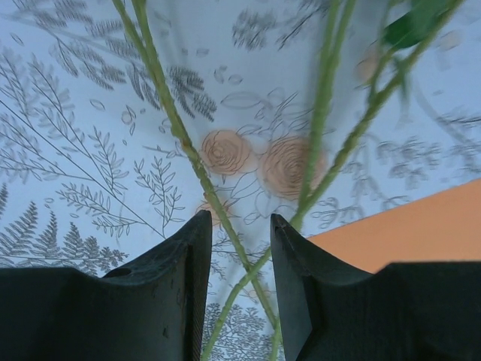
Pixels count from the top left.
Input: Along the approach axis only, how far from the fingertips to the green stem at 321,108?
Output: About 5.3 centimeters.
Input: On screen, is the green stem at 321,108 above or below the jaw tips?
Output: Above.
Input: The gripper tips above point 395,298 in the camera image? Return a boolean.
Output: True.
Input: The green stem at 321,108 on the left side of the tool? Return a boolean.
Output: False
